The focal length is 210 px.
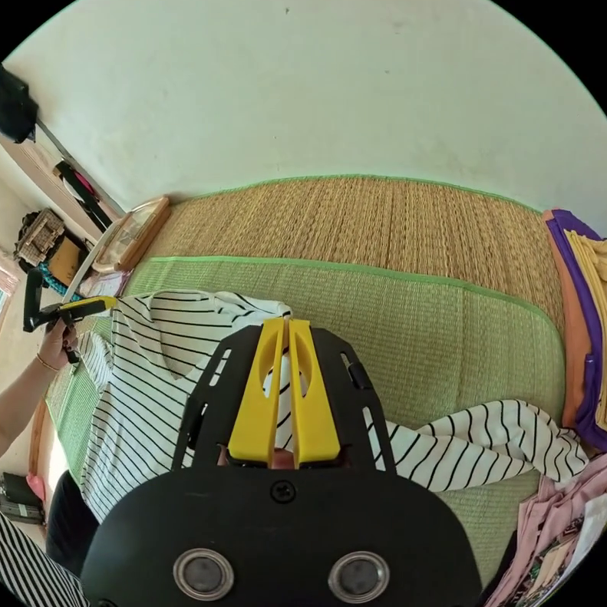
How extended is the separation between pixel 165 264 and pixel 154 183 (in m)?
0.48

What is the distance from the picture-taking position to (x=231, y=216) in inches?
24.36

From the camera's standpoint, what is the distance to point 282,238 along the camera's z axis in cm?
50.1

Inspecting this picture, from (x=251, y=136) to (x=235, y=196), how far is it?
0.22 metres

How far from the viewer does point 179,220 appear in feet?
2.40

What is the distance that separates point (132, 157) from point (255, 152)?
0.59 m

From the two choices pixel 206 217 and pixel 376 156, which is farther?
pixel 206 217

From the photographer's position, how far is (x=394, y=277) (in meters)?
0.37

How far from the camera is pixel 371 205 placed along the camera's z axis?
47.6cm

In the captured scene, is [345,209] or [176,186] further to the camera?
[176,186]

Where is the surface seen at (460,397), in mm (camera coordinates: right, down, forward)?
(230, 128, 247)

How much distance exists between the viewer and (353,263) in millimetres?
413

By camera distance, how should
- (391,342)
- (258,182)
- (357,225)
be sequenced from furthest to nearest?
(258,182) > (357,225) > (391,342)

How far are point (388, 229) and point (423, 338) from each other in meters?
0.24

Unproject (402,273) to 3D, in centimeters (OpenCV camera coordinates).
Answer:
(17.9, -5.7, 37.1)

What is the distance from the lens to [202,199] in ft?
2.47

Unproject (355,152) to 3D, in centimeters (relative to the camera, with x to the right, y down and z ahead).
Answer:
(14.0, -39.3, 48.5)

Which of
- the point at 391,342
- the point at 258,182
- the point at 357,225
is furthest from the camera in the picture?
the point at 258,182

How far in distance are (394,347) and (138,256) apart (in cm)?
91.5

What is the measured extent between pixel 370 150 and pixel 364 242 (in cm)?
26.8

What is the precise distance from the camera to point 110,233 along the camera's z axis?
2.767ft

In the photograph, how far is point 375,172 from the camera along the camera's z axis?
20.49 inches

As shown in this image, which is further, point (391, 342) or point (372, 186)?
point (372, 186)
